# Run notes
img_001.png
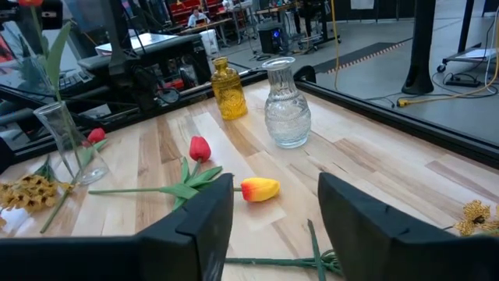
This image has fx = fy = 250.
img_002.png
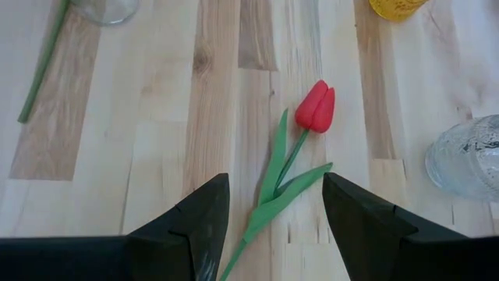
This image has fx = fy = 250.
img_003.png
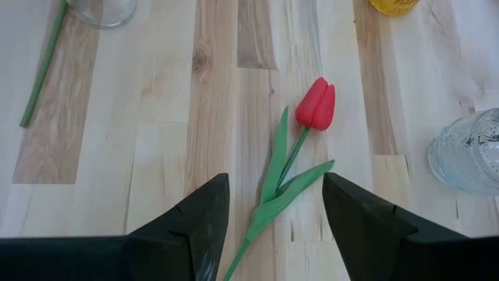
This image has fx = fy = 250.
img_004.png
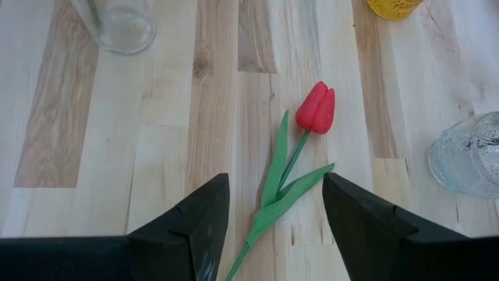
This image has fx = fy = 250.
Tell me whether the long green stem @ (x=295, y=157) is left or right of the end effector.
With the gripper as reference, the long green stem @ (x=295, y=157) sits to the right.
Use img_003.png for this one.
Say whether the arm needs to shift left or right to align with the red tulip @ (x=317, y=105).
With the gripper as reference, the red tulip @ (x=317, y=105) sits to the right.
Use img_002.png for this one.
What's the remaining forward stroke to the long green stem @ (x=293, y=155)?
Ignoring sideways offset, the long green stem @ (x=293, y=155) is ahead of the fingertips along the approach axis by 117 mm.
